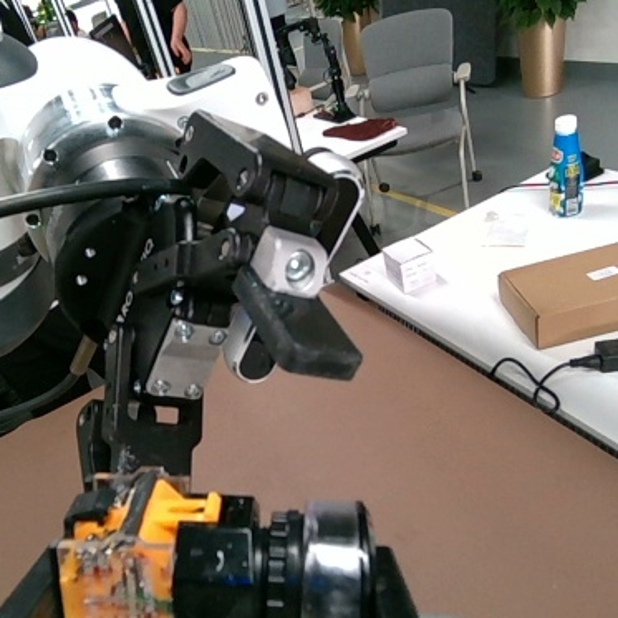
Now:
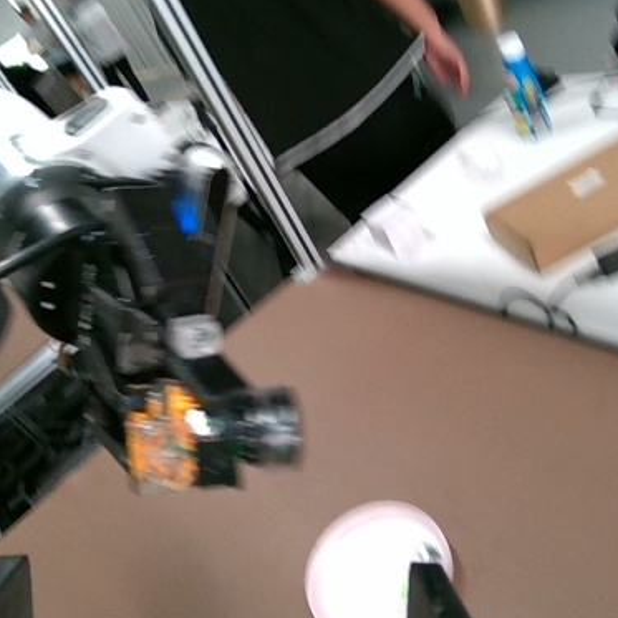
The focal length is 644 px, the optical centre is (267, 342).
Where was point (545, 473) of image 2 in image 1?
[496, 540]
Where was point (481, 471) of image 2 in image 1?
[435, 522]
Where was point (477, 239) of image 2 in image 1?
[487, 299]
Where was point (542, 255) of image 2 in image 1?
[544, 333]
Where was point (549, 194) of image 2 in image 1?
[566, 277]
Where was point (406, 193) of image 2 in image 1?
[430, 238]
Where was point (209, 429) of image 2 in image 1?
moved
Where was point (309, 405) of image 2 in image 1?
[285, 416]
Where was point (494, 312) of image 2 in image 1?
[485, 370]
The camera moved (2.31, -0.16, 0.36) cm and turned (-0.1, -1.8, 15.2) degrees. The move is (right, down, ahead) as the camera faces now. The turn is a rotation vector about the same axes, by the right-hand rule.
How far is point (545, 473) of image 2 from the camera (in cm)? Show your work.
Same point in image 1: (496, 540)
Lens distortion: small
Corrected for the turn = (496, 540) rotated by (0.1, 1.8, -15.2) degrees = (563, 471)
Shift in x = 563 - 545 = 18 px
Pixels from centre = 563 - 267 = 296 px
Depth = (focal length × move right - pixels from centre × move ahead) / shift = (644 × 2.31 - 296 × 0.36) / 18 = (1487.64 - 106.56) / 18 = 1381.08 / 18 = 76.7 cm
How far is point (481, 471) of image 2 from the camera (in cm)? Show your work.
Same point in image 1: (435, 522)
Lens distortion: small
Corrected for the turn = (435, 522) rotated by (0.1, 1.8, -15.2) degrees = (498, 469)
Shift in x = 498 - 481 = 17 px
Pixels from centre = 498 - 267 = 231 px
Depth = (focal length × move right - pixels from centre × move ahead) / shift = (644 × 2.31 - 231 × 0.36) / 17 = (1487.64 - 83.16) / 17 = 1404.48 / 17 = 82.6 cm
